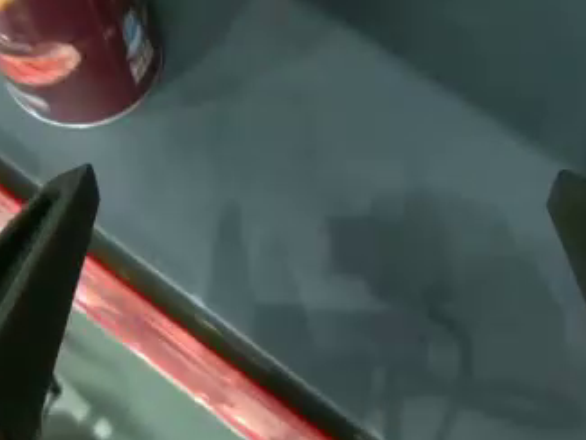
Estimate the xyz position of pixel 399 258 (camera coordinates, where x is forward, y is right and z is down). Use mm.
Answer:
(254, 46, 16)

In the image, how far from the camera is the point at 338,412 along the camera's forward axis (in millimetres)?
232

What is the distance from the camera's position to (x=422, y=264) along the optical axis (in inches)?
9.98

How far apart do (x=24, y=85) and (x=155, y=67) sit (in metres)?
0.059

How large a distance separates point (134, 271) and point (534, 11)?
9.23 inches

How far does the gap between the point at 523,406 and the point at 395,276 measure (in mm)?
71

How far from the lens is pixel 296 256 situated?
0.825ft

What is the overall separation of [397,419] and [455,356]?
0.115 ft

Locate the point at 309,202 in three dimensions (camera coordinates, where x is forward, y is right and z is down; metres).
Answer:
(0.260, 0.007, -0.008)

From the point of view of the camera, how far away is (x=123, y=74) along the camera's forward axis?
0.240 m

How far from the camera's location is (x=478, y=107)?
0.280m

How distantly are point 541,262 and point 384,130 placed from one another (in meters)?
0.090

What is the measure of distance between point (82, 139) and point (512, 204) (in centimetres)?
19.5

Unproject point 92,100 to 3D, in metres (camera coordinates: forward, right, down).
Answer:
(0.243, -0.083, -0.050)

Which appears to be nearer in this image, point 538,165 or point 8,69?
point 8,69

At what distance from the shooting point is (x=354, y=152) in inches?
10.58

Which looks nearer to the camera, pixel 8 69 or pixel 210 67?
pixel 8 69

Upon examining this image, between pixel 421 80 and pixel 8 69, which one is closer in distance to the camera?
pixel 8 69

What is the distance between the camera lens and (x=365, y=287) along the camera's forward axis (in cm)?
24.9

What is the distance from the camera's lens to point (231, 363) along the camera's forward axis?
0.780ft

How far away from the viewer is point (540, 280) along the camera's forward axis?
25.4 centimetres
